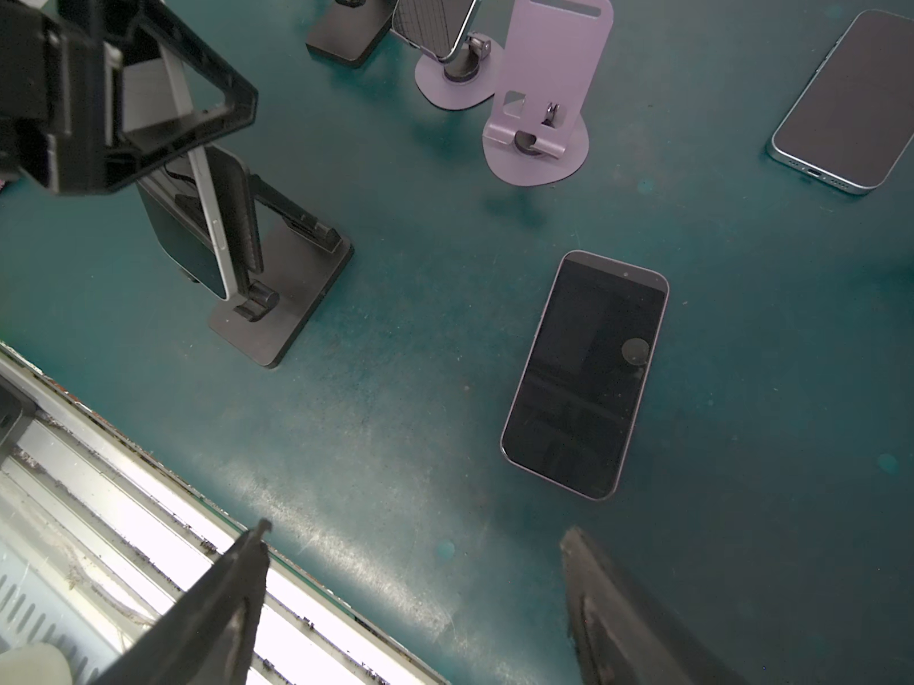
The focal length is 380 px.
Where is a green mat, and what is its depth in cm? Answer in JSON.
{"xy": [381, 414], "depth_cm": 26.8}
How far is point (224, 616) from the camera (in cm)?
7.4
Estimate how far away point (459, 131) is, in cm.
33.3
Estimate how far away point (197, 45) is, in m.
0.14
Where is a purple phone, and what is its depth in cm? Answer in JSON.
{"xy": [586, 374], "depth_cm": 25.1}
